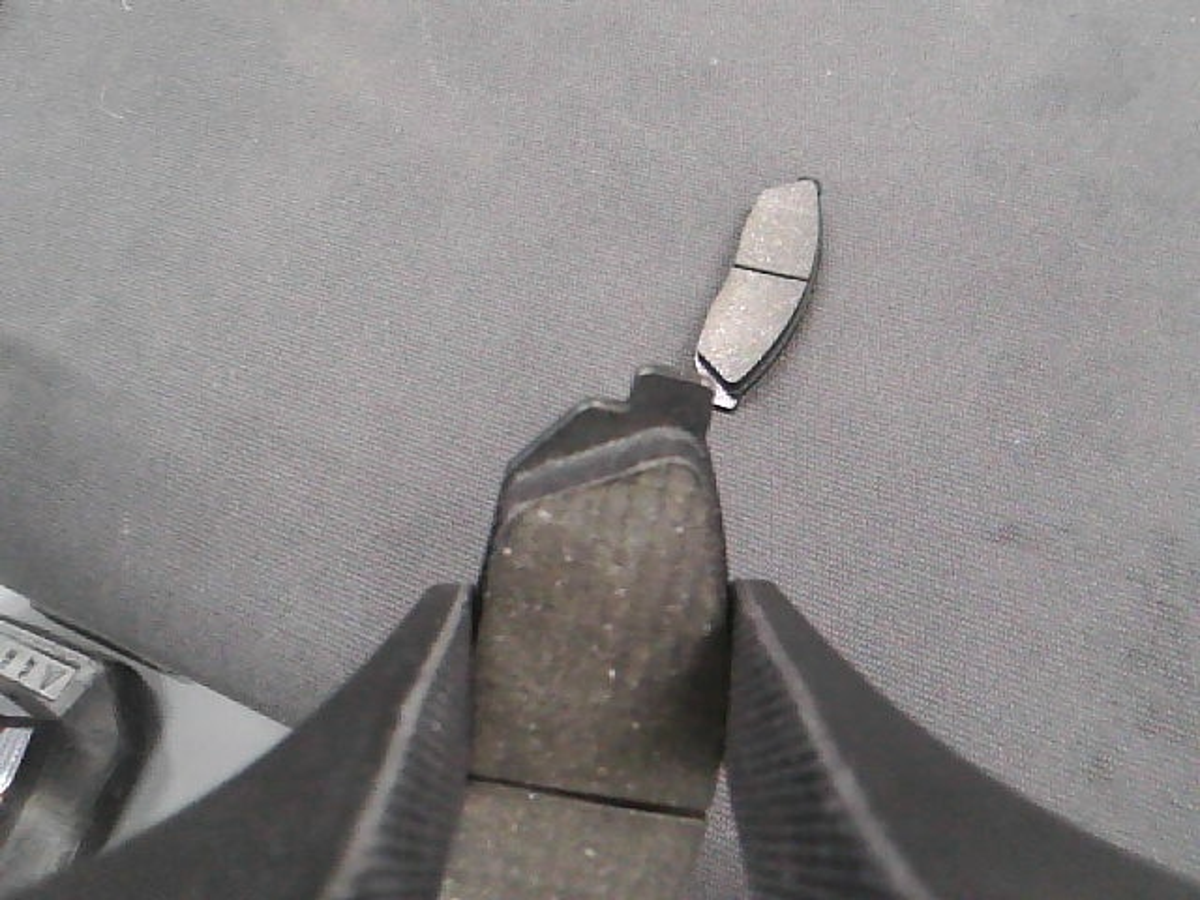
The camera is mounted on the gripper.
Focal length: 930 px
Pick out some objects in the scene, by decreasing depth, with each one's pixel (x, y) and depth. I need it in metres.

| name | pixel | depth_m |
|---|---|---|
| metal car part | [764, 297] | 0.392 |
| metal car part | [600, 668] | 0.116 |

